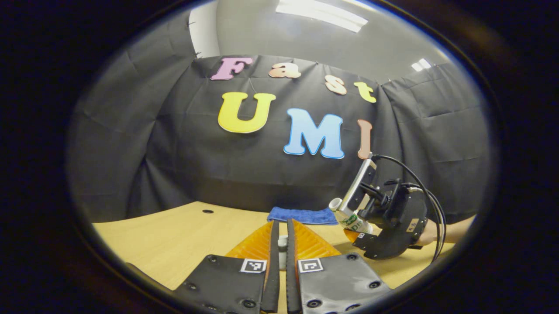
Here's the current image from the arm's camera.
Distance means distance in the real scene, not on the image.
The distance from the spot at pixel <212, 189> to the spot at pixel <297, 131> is 0.628 metres.
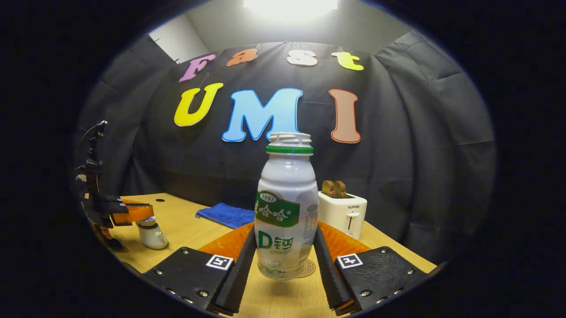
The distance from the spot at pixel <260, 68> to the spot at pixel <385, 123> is 0.672 metres.
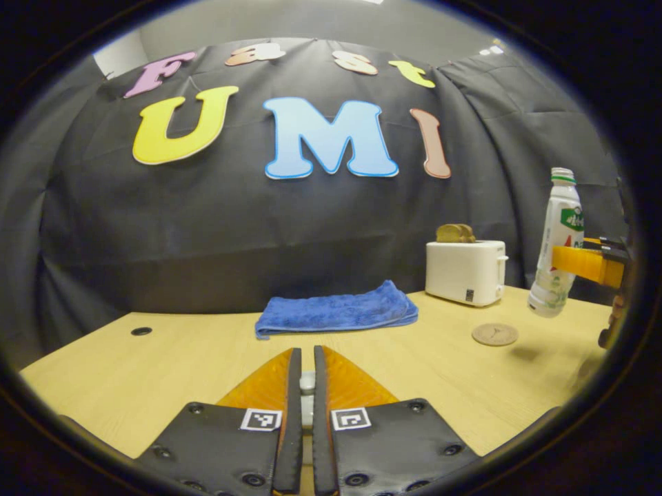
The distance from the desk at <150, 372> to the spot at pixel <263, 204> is 0.483 metres.
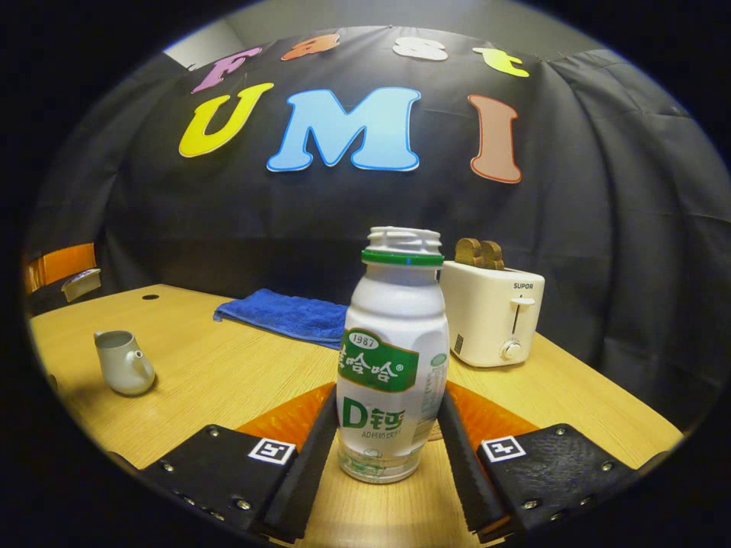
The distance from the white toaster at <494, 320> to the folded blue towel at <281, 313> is 0.325 metres.
